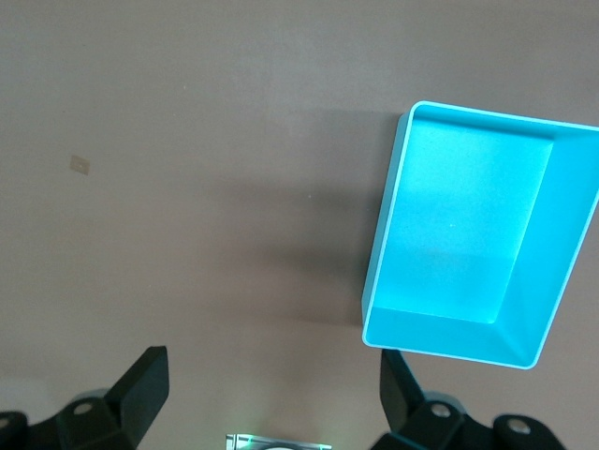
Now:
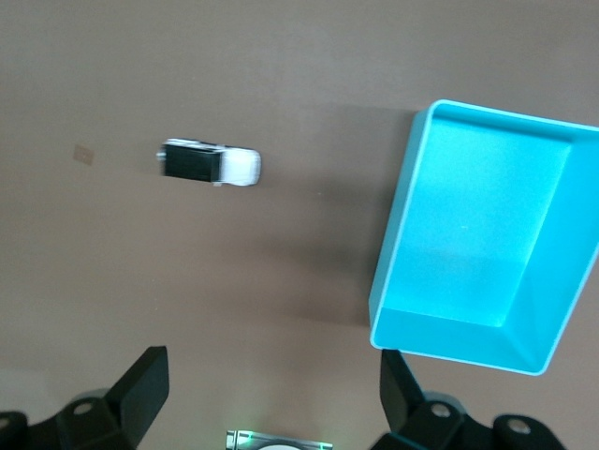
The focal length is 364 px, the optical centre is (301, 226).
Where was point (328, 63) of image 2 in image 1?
[313, 70]
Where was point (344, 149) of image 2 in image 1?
[332, 152]
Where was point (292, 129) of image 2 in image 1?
[281, 135]
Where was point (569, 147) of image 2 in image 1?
[551, 144]
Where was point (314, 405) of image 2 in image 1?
[312, 407]
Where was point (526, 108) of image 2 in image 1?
[507, 108]
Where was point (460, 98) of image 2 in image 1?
[442, 100]
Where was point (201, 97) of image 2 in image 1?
[192, 105]
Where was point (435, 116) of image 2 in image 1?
[416, 117]
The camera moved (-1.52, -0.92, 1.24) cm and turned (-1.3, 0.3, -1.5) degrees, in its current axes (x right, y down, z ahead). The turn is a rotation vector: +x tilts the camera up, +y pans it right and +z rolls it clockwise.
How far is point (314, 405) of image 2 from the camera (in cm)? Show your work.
In image 1: (312, 407)
Lens distortion: small
With the camera's turn undone = (312, 407) rotated by (1.3, -0.3, 1.5) degrees = (305, 397)
Shift in x = 305 - 314 = -9 px, too small to triangulate
Estimated depth ≈ 64.0 cm
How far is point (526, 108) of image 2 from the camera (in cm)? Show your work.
In image 1: (507, 108)
Lens distortion: small
With the camera's turn undone = (507, 108) rotated by (1.3, -0.3, 1.5) degrees = (509, 105)
Shift in x = 509 - 526 = -17 px
Pixels from centre = 509 - 301 = 208 px
Depth = (focal length · move right - pixels from centre · move ahead) / shift = (364 · (-1.52) - 208 · 1.24) / (-17) = (-553.28 - 257.92) / (-17) = -811.2 / (-17) = 47.7 cm
